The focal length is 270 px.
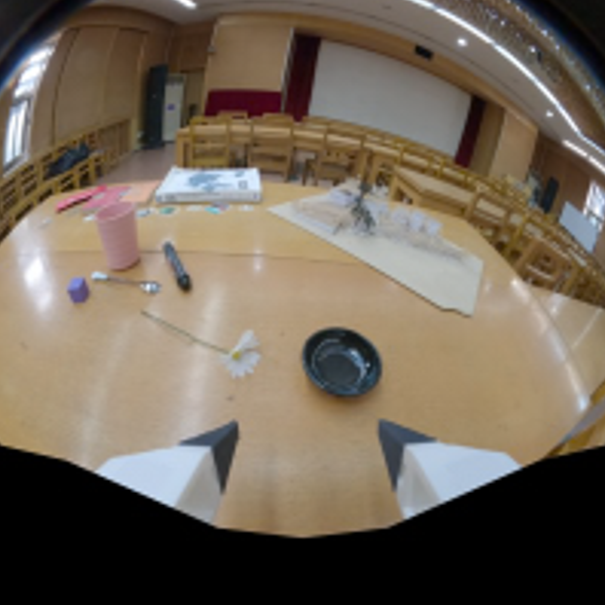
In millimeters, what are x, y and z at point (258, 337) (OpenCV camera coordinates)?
(-56, 44, 331)

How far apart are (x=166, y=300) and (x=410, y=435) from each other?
1.151 ft

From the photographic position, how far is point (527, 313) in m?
0.488

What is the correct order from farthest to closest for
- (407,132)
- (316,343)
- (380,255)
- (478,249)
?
(407,132), (478,249), (380,255), (316,343)

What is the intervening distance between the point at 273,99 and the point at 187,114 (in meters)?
2.199

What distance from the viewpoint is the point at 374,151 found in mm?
2015

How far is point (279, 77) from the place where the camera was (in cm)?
397.0

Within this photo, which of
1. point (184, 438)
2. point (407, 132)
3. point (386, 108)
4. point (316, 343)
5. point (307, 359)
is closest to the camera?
point (184, 438)

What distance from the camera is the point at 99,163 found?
2722 mm

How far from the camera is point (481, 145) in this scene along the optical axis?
5.320m

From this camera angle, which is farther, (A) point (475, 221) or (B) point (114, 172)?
(B) point (114, 172)

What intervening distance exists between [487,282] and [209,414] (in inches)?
25.76

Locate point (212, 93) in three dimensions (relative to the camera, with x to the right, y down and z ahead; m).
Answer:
(-1.890, -4.372, 4.018)

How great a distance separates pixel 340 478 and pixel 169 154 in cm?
532.6

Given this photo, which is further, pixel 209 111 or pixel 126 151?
pixel 209 111

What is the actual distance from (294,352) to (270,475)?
15.2 cm

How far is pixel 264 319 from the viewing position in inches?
14.03

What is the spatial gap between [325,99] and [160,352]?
704.9 cm

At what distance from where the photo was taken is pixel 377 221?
0.625 meters

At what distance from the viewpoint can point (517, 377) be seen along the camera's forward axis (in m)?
0.333

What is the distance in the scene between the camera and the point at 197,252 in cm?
44.7

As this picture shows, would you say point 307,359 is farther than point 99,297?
No

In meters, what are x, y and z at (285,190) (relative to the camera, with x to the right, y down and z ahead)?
(-0.049, -0.327, 0.735)
